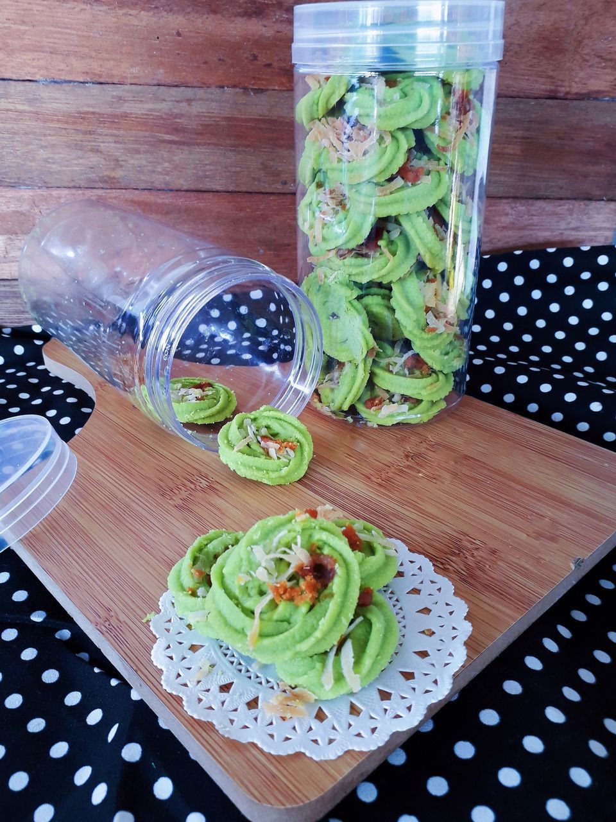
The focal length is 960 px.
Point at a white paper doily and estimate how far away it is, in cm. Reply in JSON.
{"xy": [342, 713], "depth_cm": 29.0}
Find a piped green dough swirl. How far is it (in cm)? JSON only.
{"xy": [283, 615], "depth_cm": 29.8}
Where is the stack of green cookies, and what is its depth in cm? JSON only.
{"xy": [389, 235], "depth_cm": 39.5}
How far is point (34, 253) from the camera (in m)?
0.503
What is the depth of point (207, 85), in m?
0.512
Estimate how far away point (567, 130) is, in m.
0.557
